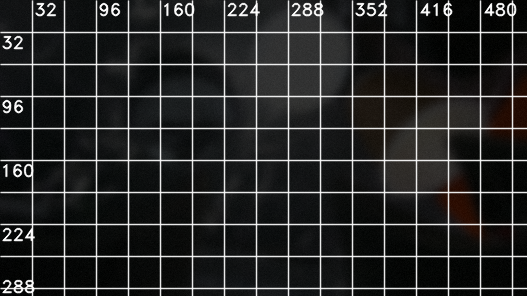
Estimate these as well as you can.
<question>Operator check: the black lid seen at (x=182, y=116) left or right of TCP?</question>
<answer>Left, judging by the image.</answer>
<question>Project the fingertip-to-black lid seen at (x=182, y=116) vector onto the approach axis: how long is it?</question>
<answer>Close to 90 mm.</answer>
